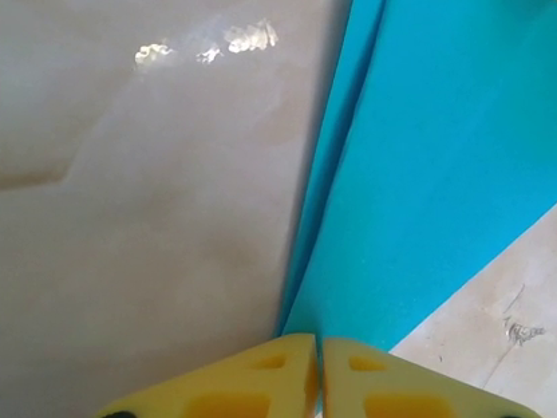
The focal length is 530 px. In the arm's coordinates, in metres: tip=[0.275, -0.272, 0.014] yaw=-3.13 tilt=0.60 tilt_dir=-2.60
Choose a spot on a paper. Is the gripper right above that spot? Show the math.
Paper: pixel (470, 138)
Going straight down, the gripper lands at: (312, 354)
Offset right in the image ≈ 0.034 m
Offset up in the image ≈ 0.038 m
Image right, in the arm's axes = (cos(yaw), sin(yaw)) = (cos(-3.13), sin(-3.13)) = (-1.000, -0.012)
Image up, in the arm's axes = (-sin(yaw), cos(yaw)) = (0.012, -1.000)
Move = offset right × image right + offset up × image up = 0.034 × (-1.000, -0.012) + 0.038 × (0.012, -1.000) = (-0.034, -0.038) m
Goal = tip + move = (0.275, -0.272) + (-0.034, -0.038) = (0.241, -0.310) m
Length of the move = √((-0.034)² + (-0.038)²) = 0.051 m
Lined up (within 0.02 m)? 0.051 ≥ 0.02, so no
